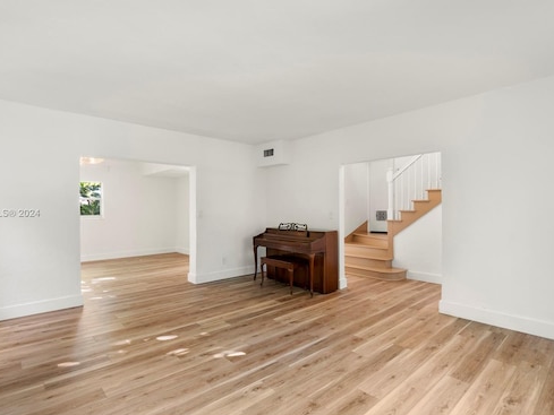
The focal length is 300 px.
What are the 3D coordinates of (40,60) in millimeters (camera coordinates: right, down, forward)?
(-1982, -1229, 2430)

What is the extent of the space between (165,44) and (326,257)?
351 centimetres

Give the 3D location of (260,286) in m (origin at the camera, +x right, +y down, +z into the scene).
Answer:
(-0.30, 1.31, 4.97)

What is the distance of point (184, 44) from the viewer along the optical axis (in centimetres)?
227

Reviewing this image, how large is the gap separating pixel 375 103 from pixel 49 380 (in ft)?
13.6

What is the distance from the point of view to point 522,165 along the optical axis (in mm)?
3301

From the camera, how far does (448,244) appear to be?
3.79 meters

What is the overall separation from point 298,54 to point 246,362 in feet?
8.44

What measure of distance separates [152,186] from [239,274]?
436 cm

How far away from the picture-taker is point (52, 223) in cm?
362

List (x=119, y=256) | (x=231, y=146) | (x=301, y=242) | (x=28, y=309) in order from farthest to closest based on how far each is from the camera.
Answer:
(x=119, y=256) > (x=231, y=146) > (x=301, y=242) > (x=28, y=309)

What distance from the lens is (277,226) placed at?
5.89m

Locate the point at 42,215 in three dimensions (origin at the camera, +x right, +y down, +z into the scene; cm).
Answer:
(-290, 10, 355)

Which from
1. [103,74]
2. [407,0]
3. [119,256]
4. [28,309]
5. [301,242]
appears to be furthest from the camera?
[119,256]

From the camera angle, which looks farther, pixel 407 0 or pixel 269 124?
pixel 269 124

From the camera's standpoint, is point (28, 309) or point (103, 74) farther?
point (28, 309)

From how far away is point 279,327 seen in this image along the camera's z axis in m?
3.29

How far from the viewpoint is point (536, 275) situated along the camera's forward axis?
3.21m

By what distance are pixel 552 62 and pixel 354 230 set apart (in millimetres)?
4821

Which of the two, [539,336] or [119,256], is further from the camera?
[119,256]

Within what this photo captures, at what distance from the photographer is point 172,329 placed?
10.4 ft

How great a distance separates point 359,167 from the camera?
749cm

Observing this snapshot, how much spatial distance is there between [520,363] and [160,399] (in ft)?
9.43
